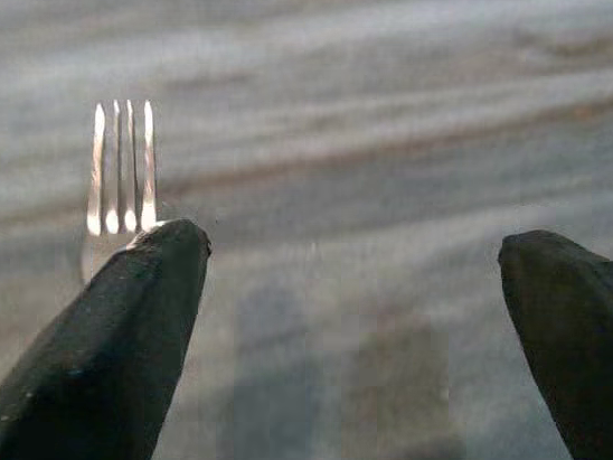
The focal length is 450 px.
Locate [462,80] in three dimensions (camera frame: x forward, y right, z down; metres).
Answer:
(0.205, 0.072, -0.069)

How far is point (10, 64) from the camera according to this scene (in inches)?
8.66

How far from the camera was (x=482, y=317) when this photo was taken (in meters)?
0.124

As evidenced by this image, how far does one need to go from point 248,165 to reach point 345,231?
0.047m

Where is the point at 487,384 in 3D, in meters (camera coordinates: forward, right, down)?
(0.112, 0.045, 0.038)

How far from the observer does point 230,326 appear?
12.3 centimetres

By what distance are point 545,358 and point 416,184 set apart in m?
0.084

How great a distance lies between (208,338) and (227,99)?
115 millimetres

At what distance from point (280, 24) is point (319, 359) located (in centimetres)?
19.6

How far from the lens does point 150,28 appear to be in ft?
0.802

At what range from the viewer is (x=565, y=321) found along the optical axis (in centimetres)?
7.9

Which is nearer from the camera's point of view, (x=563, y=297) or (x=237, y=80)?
(x=563, y=297)

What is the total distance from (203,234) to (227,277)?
0.032 metres

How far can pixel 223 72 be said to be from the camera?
0.212 m

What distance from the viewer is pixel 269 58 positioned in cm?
22.0

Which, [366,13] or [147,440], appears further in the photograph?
[366,13]

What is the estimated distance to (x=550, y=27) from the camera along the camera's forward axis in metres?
0.239

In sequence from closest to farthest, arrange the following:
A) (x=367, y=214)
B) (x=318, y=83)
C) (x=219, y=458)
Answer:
(x=219, y=458)
(x=367, y=214)
(x=318, y=83)

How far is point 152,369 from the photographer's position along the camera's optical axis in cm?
7.0

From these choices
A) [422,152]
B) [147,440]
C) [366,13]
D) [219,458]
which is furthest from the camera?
[366,13]

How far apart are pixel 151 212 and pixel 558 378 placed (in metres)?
0.124

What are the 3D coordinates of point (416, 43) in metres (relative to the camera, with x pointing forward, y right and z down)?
(0.229, 0.057, -0.096)

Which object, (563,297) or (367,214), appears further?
(367,214)
